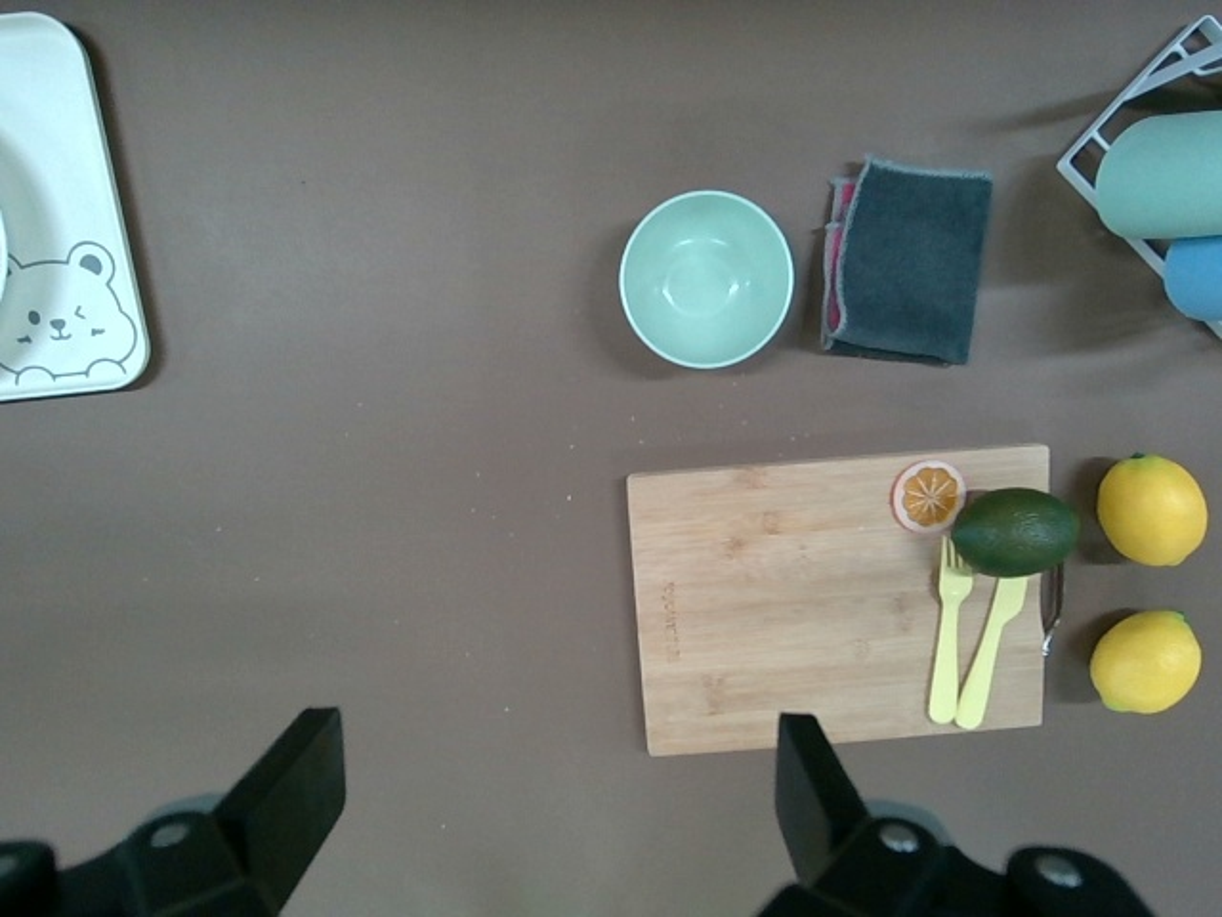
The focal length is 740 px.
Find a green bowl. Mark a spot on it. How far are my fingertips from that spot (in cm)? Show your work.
Where the fingertips would meet: at (567, 730), depth ~ 16.4 cm
Green bowl: at (707, 268), depth ~ 54.4 cm
Forward = object depth - fingertip depth = 54.4 - 16.4 = 38.0 cm
Right of the fingertips ~ 7.8 cm
Down from the fingertips ~ -20.2 cm
Total distance = sqrt(forward**2 + right**2 + down**2) = sqrt(38.0**2 + 7.8**2 + (-20.2)**2) = 43.7 cm
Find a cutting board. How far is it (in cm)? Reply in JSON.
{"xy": [787, 597], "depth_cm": 58.8}
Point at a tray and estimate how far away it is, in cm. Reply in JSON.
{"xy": [73, 335], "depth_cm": 56.5}
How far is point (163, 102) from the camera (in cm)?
54.1
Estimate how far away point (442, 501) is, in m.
0.591
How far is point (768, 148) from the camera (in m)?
0.544
